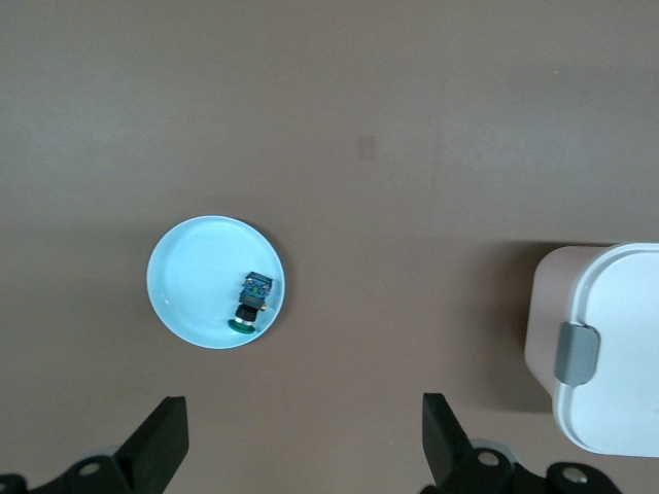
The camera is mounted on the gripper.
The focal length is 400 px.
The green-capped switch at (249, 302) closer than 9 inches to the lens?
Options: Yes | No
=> No
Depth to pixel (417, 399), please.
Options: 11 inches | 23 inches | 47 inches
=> 23 inches
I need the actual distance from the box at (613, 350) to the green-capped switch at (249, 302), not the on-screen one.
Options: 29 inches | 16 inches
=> 16 inches
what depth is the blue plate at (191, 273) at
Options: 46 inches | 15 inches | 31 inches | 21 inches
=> 21 inches
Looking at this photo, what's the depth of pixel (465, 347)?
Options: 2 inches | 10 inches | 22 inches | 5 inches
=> 22 inches
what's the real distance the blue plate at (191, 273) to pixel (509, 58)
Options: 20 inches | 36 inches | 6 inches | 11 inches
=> 20 inches
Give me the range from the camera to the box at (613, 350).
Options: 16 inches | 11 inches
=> 16 inches
